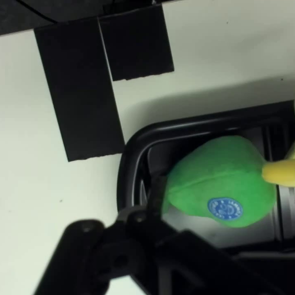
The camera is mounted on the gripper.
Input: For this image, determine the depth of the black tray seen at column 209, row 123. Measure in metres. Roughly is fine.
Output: 0.22m
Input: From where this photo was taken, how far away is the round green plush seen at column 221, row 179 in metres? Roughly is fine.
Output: 0.19m
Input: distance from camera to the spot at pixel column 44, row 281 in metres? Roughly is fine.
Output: 0.09m
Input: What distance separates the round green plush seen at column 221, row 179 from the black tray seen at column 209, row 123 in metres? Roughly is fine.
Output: 0.05m
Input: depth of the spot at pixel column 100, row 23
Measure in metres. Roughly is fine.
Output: 0.24m
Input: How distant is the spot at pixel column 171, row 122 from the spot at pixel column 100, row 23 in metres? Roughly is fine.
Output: 0.10m
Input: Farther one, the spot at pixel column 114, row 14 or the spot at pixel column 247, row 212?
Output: The spot at pixel column 114, row 14
